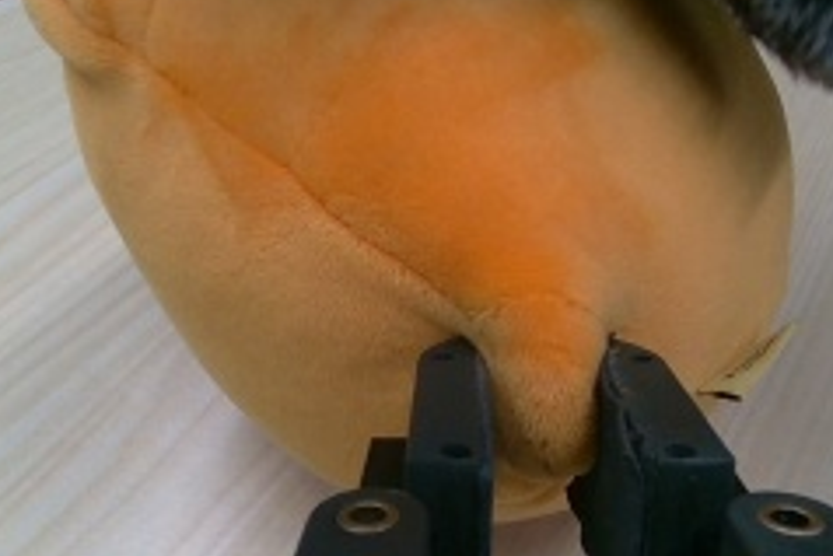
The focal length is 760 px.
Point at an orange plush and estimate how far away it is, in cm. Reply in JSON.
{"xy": [428, 190], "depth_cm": 11.8}
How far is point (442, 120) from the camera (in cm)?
11.9
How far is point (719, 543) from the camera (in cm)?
7.4
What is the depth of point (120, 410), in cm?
18.7
